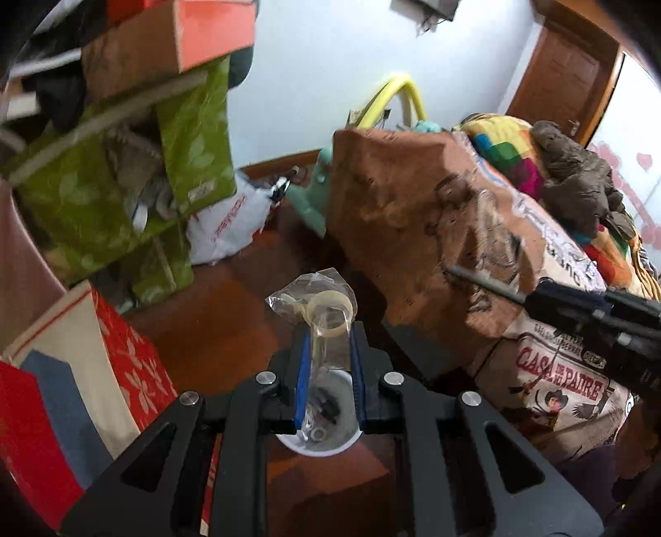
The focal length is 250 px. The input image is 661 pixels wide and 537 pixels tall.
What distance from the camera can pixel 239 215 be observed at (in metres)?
0.718

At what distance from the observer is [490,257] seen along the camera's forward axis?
0.335m

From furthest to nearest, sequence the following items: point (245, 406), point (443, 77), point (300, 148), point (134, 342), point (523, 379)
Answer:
1. point (443, 77)
2. point (300, 148)
3. point (134, 342)
4. point (523, 379)
5. point (245, 406)

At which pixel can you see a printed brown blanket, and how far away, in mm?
(413, 215), 398 mm

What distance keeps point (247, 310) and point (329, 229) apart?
1.090 ft

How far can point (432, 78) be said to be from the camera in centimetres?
115.0

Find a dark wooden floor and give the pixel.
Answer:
[231, 331]

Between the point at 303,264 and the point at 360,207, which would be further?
the point at 303,264

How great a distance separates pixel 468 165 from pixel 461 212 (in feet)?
0.483

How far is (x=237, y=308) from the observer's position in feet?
2.249

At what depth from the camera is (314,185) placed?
742 mm

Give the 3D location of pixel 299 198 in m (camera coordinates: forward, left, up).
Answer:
(0.803, 0.104, 0.222)

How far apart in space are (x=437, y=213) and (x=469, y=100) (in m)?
2.046

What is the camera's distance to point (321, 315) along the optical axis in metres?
0.128

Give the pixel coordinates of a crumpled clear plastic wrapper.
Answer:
(318, 298)

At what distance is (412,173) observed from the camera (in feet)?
1.302

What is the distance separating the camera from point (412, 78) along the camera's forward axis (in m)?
1.078

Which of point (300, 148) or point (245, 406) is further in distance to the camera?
point (300, 148)

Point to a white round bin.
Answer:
(321, 446)

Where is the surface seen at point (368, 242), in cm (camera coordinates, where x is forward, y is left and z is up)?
(48.2, -7.2, 4.7)

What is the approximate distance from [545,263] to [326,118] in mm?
1043
